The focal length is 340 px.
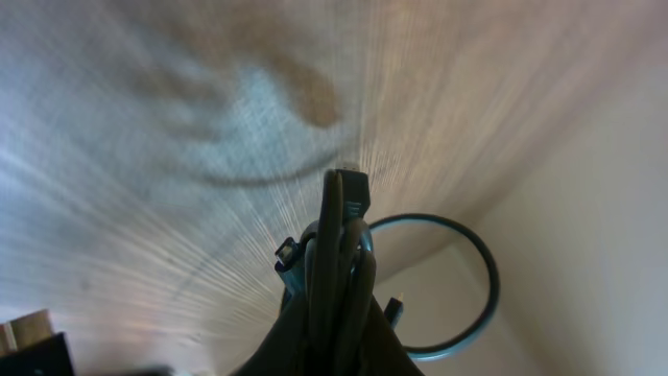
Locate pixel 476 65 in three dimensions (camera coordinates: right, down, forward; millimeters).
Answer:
(86, -75, 204)

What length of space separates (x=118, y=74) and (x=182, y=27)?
0.99 inches

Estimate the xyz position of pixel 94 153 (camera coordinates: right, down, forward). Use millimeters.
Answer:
(-90, -14, 125)

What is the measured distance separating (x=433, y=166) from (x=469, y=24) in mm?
172

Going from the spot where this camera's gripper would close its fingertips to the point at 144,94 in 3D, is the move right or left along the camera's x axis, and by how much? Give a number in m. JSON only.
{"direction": "left", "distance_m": 0.064}

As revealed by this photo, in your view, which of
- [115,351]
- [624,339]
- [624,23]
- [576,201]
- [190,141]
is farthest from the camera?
[624,339]

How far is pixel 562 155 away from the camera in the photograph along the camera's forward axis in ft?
1.796

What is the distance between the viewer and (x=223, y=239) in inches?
9.48

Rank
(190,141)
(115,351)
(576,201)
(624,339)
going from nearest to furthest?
(190,141), (115,351), (576,201), (624,339)

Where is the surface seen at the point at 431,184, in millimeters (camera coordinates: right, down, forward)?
(108, -5, 377)

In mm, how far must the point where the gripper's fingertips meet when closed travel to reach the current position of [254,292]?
339

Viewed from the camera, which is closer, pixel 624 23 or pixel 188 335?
pixel 624 23

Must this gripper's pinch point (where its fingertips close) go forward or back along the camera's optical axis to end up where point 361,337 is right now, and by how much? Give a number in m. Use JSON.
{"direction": "back", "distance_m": 0.027}

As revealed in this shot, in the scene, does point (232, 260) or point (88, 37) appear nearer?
point (88, 37)

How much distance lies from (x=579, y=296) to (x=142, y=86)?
32.33 inches

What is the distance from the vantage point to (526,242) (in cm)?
74.2

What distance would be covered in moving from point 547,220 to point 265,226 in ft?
2.002

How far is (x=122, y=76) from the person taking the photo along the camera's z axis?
106 millimetres

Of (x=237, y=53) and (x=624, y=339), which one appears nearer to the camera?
(x=237, y=53)

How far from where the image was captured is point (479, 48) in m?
0.191

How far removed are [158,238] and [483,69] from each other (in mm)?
225

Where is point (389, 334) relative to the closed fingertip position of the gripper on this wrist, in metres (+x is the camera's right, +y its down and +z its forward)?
(0.012, -0.004, -0.027)

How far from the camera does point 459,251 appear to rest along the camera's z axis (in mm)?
1059

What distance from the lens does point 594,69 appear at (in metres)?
0.312

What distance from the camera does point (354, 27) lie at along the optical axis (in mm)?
135

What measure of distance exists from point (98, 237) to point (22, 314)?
8.5cm

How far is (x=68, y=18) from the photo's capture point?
8.7 centimetres
